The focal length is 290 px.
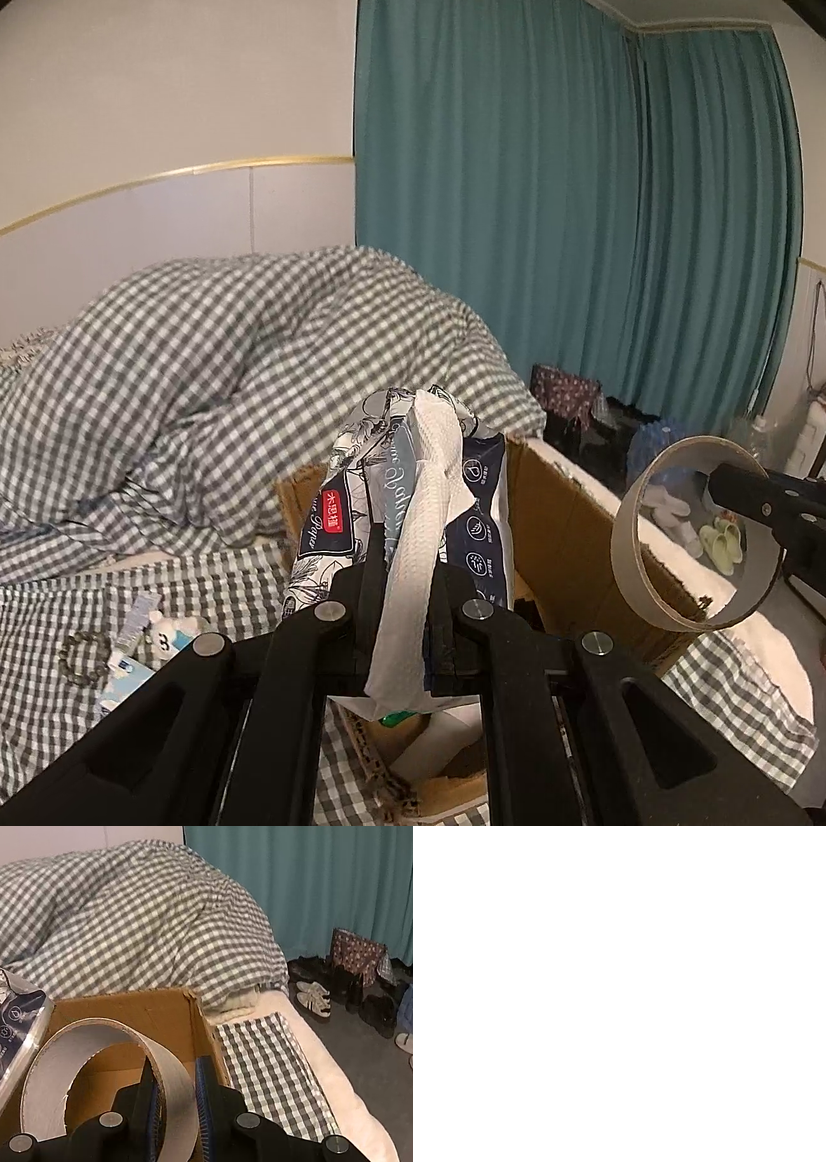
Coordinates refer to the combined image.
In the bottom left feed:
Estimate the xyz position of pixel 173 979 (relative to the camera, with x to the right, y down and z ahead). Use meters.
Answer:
(-0.056, -0.025, 0.494)

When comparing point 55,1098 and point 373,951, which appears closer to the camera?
point 55,1098

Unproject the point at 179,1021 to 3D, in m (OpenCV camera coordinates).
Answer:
(-0.037, 0.037, 0.401)

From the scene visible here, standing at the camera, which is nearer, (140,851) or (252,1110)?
(252,1110)

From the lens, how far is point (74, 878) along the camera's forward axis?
18.32 inches

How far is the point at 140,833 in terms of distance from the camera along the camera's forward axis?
1.10 metres

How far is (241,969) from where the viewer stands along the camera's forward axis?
50.2 cm

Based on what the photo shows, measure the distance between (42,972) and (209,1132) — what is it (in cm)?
46.5

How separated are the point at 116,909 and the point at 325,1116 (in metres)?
0.46

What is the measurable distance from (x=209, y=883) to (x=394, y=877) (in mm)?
1620

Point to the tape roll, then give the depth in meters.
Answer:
(102,1062), 0.420 meters

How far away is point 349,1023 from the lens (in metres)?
1.40

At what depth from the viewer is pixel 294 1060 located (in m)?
0.43

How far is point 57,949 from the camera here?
452mm

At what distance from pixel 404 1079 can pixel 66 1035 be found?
1.38m

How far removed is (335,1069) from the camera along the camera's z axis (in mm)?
425

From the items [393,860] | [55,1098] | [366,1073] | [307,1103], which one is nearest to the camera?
[55,1098]

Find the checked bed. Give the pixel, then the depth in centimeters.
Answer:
[274,1072], 42.3 centimeters

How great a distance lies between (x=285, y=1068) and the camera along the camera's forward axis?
0.42 m
